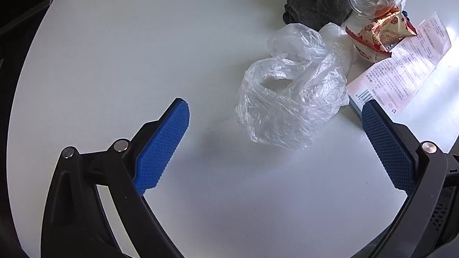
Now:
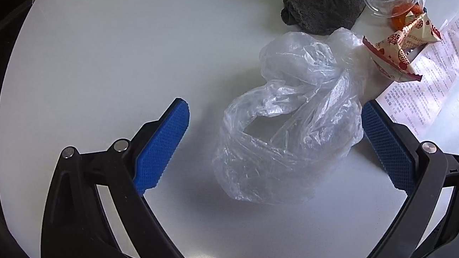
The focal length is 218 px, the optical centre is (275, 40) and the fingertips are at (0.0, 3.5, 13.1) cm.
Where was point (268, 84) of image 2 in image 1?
[275, 56]
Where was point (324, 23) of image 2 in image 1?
[318, 23]
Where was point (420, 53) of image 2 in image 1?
[398, 45]
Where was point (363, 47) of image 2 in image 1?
[346, 36]
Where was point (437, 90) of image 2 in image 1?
[414, 74]
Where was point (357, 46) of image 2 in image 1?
[342, 35]
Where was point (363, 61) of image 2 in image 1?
[347, 46]
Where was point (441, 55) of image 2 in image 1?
[417, 46]
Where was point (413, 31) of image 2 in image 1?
[390, 26]
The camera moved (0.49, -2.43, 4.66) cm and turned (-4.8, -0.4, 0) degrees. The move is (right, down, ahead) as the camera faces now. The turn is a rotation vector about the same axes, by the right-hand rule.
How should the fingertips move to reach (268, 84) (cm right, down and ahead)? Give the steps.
In image 1: (275, 56)
Lens distortion: small
Without the rotation = (275, 56) rotated by (4.8, 0.4, 0) degrees = (277, 38)
Parallax in y = 38 - 84 = -46 px
Pixels from centre = 38 - 40 = -2 px
Depth = (focal length · move down - pixels from centre · move ahead) / parallax = (218 · (-2.43) - (-2) · 4.66) / (-46) = (-529.74 - (-9.32)) / (-46) = -520.42 / (-46) = 11.3 cm
Right of the camera = (x - centre x) · depth / focal length = (268 - 275) · 11.3 / 218 = -0.4 cm
Down from the camera = (y - centre y) · depth / focal length = (84 - 40) · 11.3 / 218 = 2.3 cm
From the fingertips = (right, down, depth) - fingertips = (-0.4, 2.3, 11.3) - (0.0, 3.5, 13.1) = (-0.4, -1.2, -1.8) cm
Between the fingers? maybe
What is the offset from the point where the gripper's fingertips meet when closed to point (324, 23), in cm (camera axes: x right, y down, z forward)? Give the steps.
In image 1: (318, 23)
Lens distortion: small
Without the rotation = (318, 23) rotated by (4.8, 0.4, 0) degrees = (320, 4)
Parallax in y = 4 - 23 = -19 px
Pixels from centre = 4 - 40 = -36 px
Depth = (focal length · move down - pixels from centre · move ahead) / parallax = (218 · (-2.43) - (-36) · 4.66) / (-19) = (-529.74 - (-167.76)) / (-19) = -361.98 / (-19) = 19.1 cm
Right of the camera = (x - centre x) · depth / focal length = (324 - 275) · 19.1 / 218 = 4.3 cm
Down from the camera = (y - centre y) · depth / focal length = (23 - 40) · 19.1 / 218 = -1.5 cm
From the fingertips = (right, down, depth) - fingertips = (4.3, -1.5, 19.1) - (0.0, 3.5, 13.1) = (4.3, -5.0, 6.0) cm
Between the fingers? no
